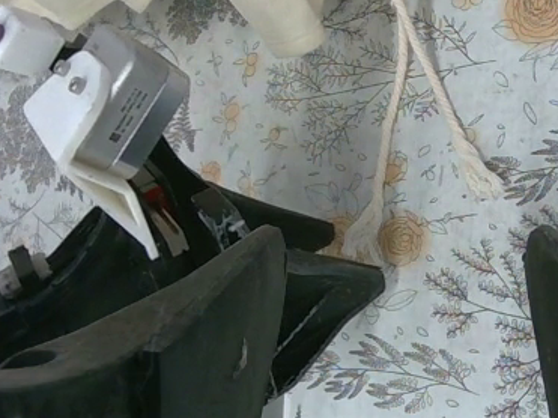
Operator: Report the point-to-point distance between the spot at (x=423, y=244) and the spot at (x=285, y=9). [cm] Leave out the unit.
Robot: 13.6
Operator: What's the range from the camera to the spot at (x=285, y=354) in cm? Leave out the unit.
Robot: 29.9
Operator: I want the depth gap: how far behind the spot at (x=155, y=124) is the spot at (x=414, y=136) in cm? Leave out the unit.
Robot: 10.8
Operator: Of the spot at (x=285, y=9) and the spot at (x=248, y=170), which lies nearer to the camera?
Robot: spot at (x=285, y=9)
